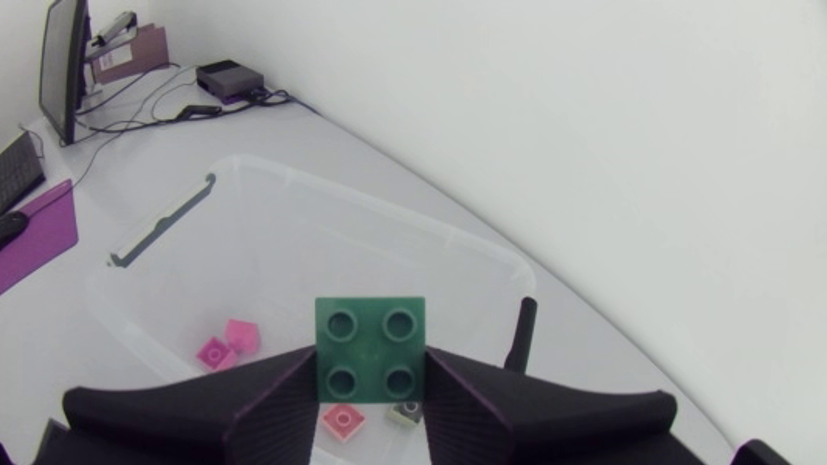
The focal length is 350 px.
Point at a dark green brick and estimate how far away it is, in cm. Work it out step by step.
Position in the image: (371, 338)
Edge pixels: (317, 350), (424, 350)
Span in pixels = 424 - 317 = 107 px
Physical span ≈ 3.0 cm
Distance from the camera = focal length * physical span / span in pixels = 350 * 3.0 / 107 = 9.8 cm
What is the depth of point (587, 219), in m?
0.420
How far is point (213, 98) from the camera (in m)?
0.792
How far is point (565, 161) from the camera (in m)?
0.408
